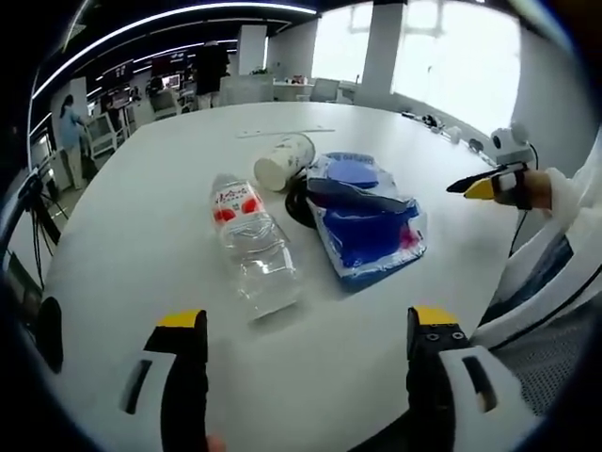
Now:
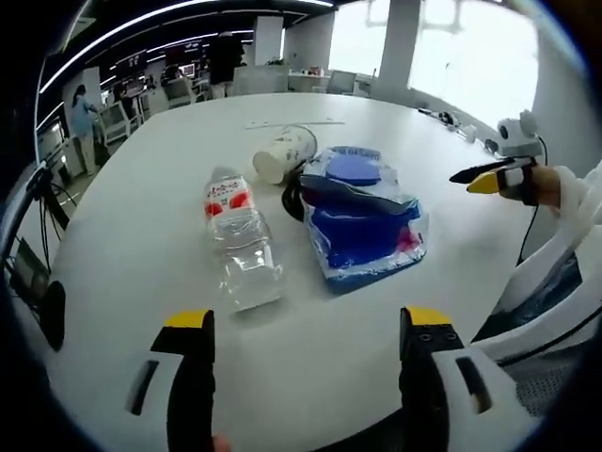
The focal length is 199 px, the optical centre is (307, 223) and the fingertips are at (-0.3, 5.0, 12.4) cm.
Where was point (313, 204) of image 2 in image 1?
[324, 206]
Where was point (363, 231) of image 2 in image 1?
[370, 230]
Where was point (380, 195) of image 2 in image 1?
[384, 195]
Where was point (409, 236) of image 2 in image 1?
[409, 234]
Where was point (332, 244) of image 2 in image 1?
[343, 244]
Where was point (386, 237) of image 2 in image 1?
[390, 235]
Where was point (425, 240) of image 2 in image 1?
[425, 237]
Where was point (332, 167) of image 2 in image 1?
[332, 172]
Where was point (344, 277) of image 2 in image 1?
[358, 274]
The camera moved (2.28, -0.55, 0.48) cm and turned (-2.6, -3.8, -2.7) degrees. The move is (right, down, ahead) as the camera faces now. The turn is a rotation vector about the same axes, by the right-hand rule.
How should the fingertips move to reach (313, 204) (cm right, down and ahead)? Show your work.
Same point in image 1: (324, 206)
Lens distortion: small
Without the rotation = (324, 206) rotated by (2.6, 3.8, 2.7) degrees = (339, 198)
Parallax in x = 339 - 313 = 26 px
Pixels from centre = 339 - 307 = 32 px
Depth = (focal length × move right - pixels from centre × move ahead) / parallax = (199 × 2.28 - 32 × 0.48) / 26 = (453.72 - 15.36) / 26 = 438.36 / 26 = 16.9 cm
Right of the camera = (x - centre x) × depth / focal length = (313 - 307) × 16.9 / 199 = 0.5 cm
Down from the camera = (y - centre y) × depth / focal length = (204 - 223) × 16.9 / 199 = -1.6 cm
Offset = (right, down, depth) - fingertips = (0.5, -1.6, 16.9) - (-0.3, 5.0, 12.4) = (0.8, -6.6, 4.5) cm
Would closing now pinch that exact spot? no
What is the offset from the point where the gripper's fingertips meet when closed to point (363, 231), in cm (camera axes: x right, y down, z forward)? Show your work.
Same point in image 1: (370, 230)
Lens distortion: small
Without the rotation = (370, 230) rotated by (2.6, 3.8, 2.7) degrees = (385, 224)
Parallax in x = 385 - 363 = 22 px
Pixels from centre = 385 - 307 = 78 px
Depth = (focal length × move right - pixels from centre × move ahead) / parallax = (199 × 2.28 - 78 × 0.48) / 22 = (453.72 - 37.44) / 22 = 416.28 / 22 = 18.9 cm
Right of the camera ≈ 5.5 cm
Down from the camera ≈ 0.7 cm
Offset = (right, down, depth) - fingertips = (5.5, 0.7, 18.9) - (-0.3, 5.0, 12.4) = (5.8, -4.3, 6.5) cm
Would closing now pinch that exact spot? no
